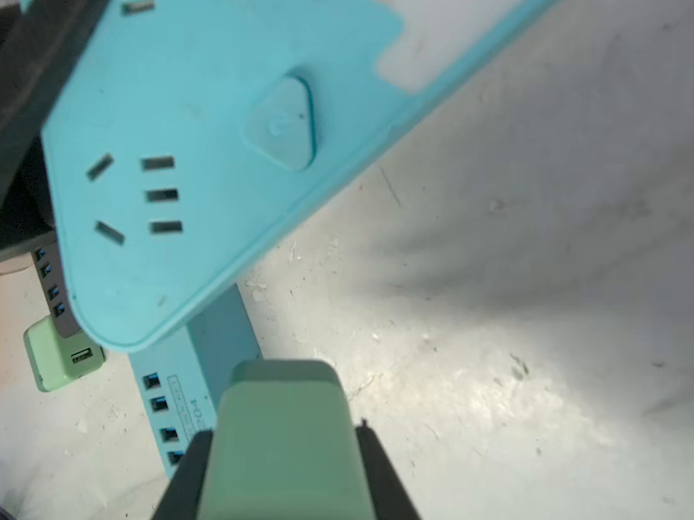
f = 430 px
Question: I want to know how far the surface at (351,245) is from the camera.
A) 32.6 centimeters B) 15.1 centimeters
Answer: B)

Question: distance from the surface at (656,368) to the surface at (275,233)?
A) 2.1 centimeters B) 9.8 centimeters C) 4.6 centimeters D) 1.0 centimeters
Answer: B)

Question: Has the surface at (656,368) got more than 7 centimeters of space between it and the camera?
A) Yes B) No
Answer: A)

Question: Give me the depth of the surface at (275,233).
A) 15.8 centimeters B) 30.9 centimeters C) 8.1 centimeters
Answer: C)

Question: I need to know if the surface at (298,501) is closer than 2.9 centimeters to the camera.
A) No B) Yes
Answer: A)

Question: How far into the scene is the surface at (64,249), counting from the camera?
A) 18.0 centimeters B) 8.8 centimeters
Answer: B)

